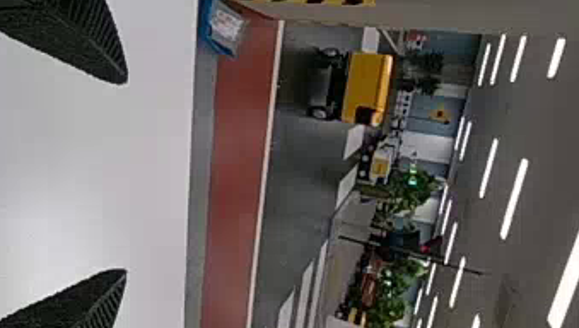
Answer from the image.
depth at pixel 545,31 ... 2.048 metres
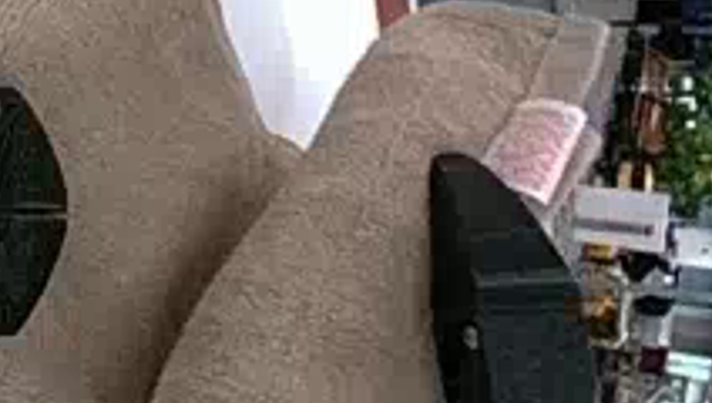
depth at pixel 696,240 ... 13.060 metres
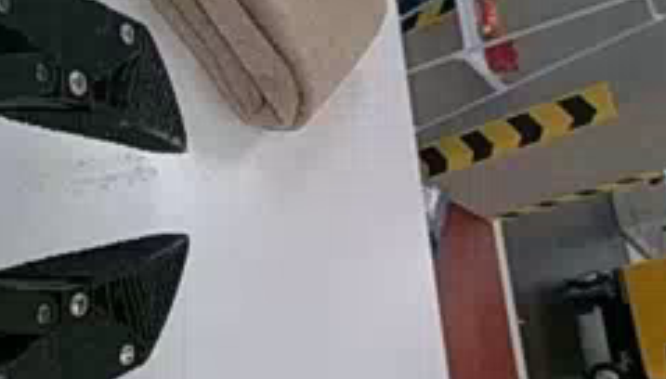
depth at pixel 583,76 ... 1.980 metres
